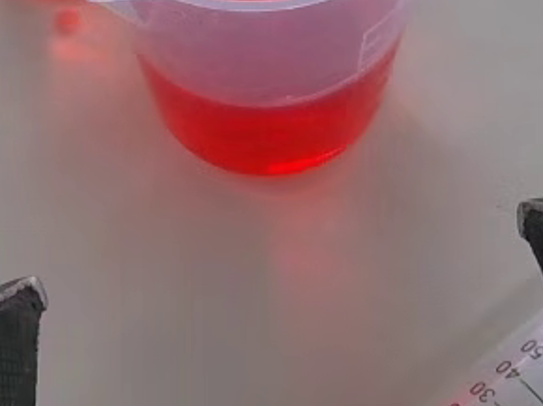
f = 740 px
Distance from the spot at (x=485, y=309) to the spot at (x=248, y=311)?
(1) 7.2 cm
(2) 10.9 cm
1
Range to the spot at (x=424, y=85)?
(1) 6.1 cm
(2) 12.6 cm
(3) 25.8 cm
3
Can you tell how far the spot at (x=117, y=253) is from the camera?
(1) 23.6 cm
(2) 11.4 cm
1
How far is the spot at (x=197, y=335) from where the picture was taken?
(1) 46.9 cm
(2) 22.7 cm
2
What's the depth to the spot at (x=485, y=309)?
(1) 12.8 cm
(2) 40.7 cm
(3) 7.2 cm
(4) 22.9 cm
4
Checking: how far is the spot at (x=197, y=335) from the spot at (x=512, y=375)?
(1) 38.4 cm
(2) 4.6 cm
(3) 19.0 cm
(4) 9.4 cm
4
